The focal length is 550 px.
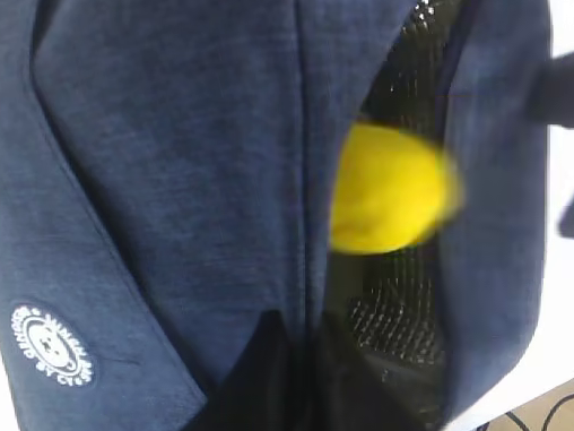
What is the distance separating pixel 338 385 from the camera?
8.7 cm

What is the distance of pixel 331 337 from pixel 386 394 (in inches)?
0.75

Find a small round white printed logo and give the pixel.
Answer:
[52, 345]

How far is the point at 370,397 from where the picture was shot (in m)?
0.08

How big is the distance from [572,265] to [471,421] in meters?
0.15

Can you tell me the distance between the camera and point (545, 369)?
18.11 inches

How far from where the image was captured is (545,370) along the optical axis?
46.0 centimetres

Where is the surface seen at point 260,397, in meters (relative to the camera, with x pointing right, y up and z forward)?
(-0.004, -0.027, 0.084)

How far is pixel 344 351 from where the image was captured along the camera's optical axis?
9.8cm

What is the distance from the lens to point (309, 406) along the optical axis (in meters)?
0.10

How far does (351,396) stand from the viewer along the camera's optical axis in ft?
0.28

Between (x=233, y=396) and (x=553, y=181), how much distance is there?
42.2 cm

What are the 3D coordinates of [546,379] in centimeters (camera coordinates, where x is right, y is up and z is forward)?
(21.3, -13.4, 46.2)

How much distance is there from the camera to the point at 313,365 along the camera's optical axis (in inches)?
3.78
